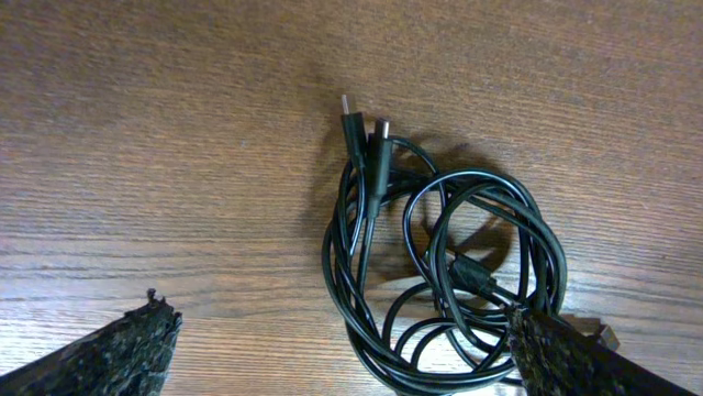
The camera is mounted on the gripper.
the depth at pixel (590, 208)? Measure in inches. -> about 7.0 in
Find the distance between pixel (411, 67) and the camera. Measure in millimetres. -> about 155 mm
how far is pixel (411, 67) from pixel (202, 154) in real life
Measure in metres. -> about 0.097 m
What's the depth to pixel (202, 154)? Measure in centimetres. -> about 15.1 cm
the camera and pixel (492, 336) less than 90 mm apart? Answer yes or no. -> no
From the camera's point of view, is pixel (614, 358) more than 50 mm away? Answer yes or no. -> yes
